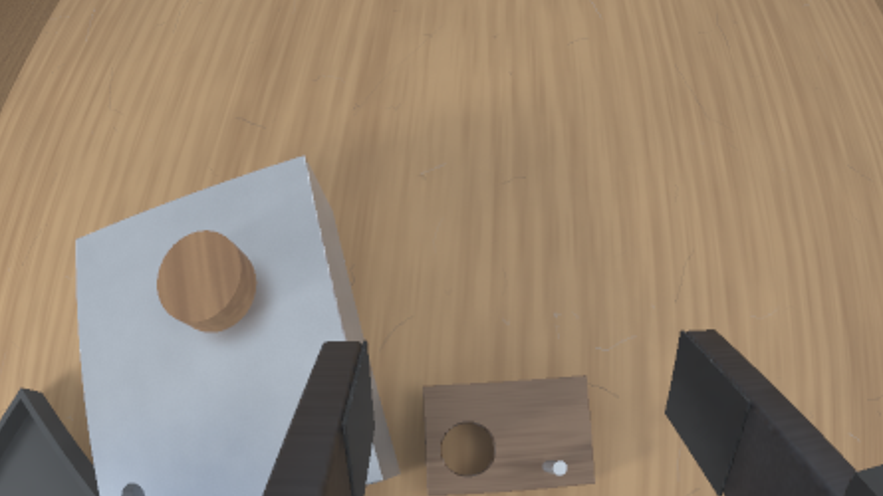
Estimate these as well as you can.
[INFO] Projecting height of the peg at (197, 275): 15 mm
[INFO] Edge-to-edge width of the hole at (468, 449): 22 mm
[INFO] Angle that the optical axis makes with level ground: 68 deg
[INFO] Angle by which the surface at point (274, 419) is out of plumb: 90 deg
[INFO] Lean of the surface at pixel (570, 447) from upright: 90 deg
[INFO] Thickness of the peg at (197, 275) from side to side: 34 mm
